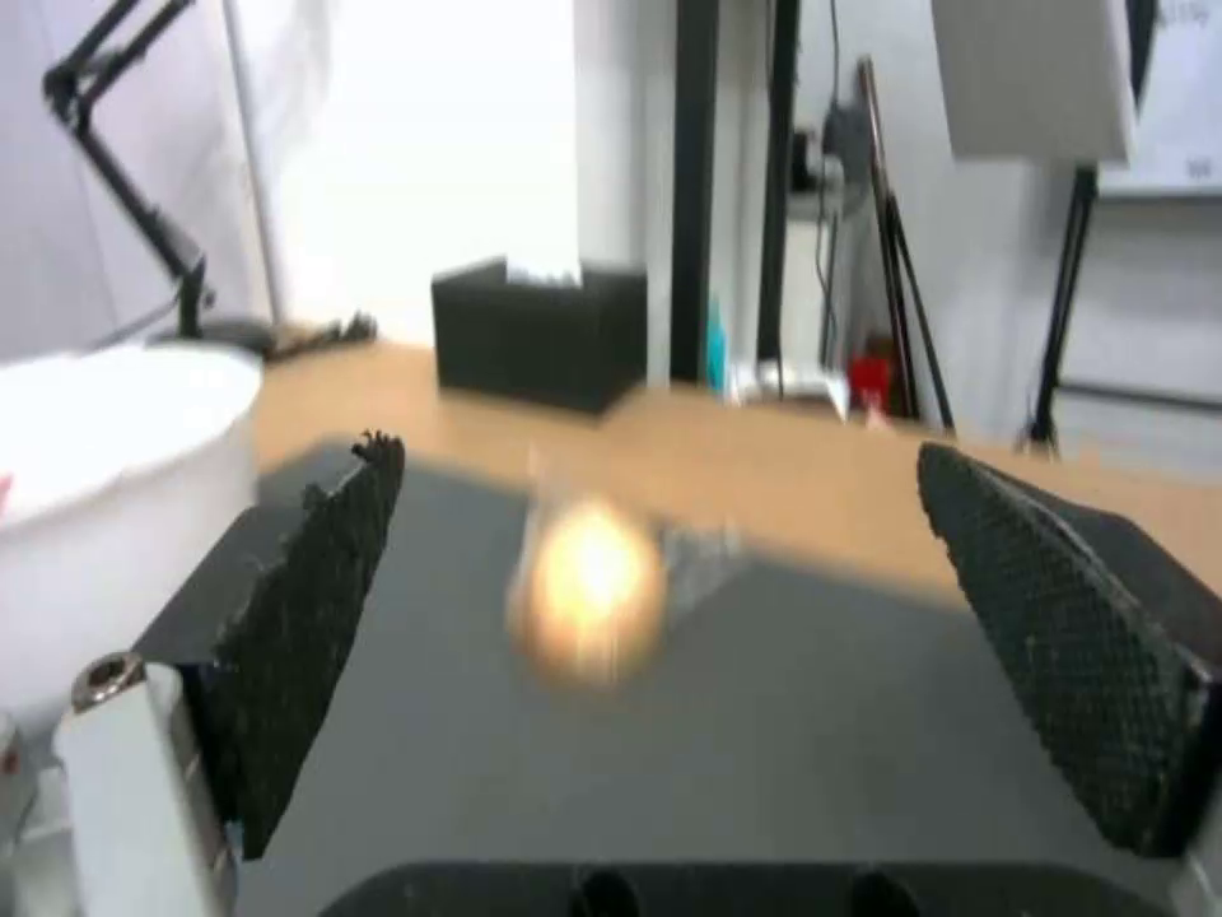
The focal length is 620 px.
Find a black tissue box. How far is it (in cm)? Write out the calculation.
Pixel: (561, 345)
Endpoints: (434, 328), (645, 344)
Span in the image = sqrt((645 - 434)^2 + (344 - 328)^2) = 212 px
True span: about 22.3 cm
Depth = focal length * true span / span in the image = 620 * 22.3 / 212 = 65.2 cm
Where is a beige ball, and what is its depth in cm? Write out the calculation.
Pixel: (592, 609)
Endpoints: (526, 574), (663, 608)
Span in the image = sqrt((663 - 526)^2 + (608 - 574)^2) = 141 px
True span: about 7.4 cm
Depth = focal length * true span / span in the image = 620 * 7.4 / 141 = 32.5 cm
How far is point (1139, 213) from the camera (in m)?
2.15
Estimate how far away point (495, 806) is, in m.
0.27
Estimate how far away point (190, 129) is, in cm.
87.6
